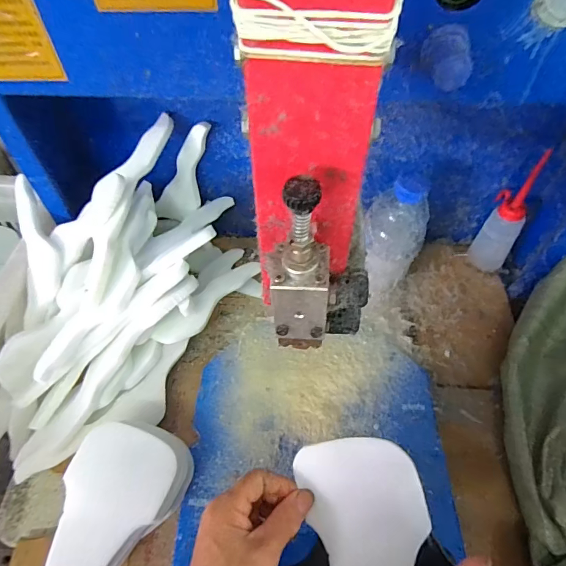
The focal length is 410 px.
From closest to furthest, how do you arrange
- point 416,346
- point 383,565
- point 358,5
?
point 358,5 → point 383,565 → point 416,346

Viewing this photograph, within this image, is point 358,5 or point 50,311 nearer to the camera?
point 358,5

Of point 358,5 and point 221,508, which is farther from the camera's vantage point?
point 221,508

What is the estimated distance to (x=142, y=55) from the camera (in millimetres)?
360

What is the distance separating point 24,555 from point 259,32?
1.772 feet

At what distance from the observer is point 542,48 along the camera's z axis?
340 mm

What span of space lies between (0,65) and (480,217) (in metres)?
0.626

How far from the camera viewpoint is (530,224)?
61.7 centimetres

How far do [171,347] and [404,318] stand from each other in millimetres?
331

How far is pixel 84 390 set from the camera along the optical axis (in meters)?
0.474

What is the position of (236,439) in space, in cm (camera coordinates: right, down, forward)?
(-5.7, 19.0, 48.7)

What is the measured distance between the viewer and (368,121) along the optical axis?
0.626 feet

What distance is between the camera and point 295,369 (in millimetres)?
534

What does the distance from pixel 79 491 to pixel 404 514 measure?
300mm

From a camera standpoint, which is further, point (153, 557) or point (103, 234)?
point (103, 234)

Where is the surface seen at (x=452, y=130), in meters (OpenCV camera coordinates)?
(0.210, -0.189, 0.520)

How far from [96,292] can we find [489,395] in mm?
496

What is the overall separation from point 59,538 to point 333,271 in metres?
0.355

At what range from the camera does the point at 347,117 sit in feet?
0.618

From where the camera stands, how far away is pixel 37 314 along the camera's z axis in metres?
0.499

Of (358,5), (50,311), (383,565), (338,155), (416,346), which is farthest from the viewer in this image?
(416,346)

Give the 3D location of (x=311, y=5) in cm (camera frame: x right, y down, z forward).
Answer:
(1.0, -10.3, 15.4)

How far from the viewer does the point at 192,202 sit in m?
0.600
